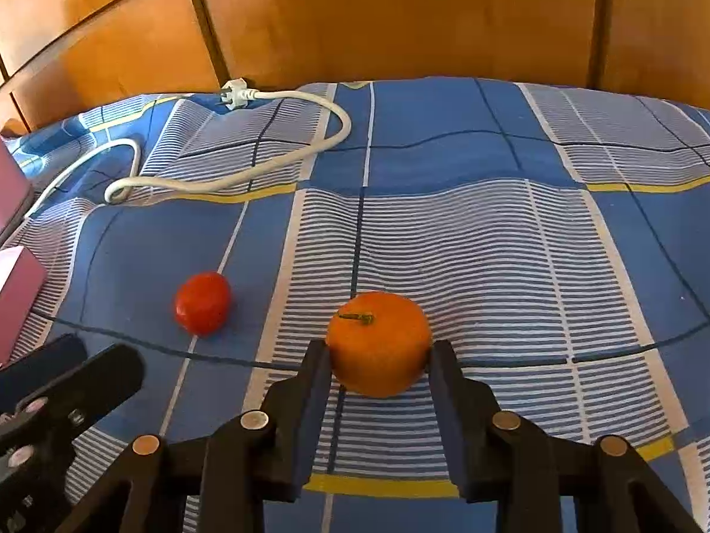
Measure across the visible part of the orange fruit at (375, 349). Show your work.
True size ≈ 3.6 cm
Edge pixels: (364, 394), (390, 293)
Size in pixels = sqrt((390 - 364)^2 + (394 - 293)^2) = 104 px
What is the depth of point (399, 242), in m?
0.18
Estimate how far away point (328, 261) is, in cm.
18.0
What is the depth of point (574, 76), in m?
0.31
